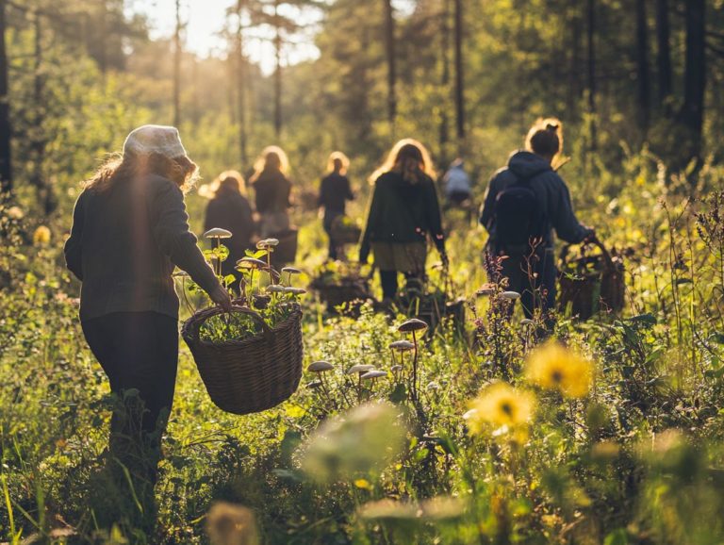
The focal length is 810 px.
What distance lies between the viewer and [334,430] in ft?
10.8

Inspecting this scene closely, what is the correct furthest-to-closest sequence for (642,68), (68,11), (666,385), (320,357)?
(642,68)
(68,11)
(320,357)
(666,385)

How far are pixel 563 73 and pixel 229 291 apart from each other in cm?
3141

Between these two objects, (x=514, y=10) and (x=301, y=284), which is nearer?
(x=301, y=284)

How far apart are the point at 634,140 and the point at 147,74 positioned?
6552cm

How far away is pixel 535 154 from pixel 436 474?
3.26m

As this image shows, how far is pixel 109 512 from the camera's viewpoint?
13.0ft

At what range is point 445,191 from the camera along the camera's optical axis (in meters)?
18.5

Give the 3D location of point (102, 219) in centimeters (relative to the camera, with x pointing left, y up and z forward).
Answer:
(142, 29, 444)

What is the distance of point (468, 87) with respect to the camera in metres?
41.8

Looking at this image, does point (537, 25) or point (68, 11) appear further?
point (537, 25)

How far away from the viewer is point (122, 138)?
2255 cm

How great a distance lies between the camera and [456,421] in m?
4.31

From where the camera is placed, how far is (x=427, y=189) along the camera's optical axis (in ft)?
25.4

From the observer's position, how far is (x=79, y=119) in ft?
66.9

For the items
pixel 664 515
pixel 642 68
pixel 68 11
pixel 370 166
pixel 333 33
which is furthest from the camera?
pixel 333 33

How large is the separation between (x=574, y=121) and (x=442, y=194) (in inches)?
399

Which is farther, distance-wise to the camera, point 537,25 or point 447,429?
point 537,25

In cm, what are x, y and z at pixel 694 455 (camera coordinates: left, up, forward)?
(-107, -59, 260)

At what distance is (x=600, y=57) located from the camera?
3403cm

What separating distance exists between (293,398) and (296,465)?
3.53 feet

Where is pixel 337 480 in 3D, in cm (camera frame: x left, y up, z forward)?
(12, -97, 377)

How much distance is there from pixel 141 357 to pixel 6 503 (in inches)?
43.9
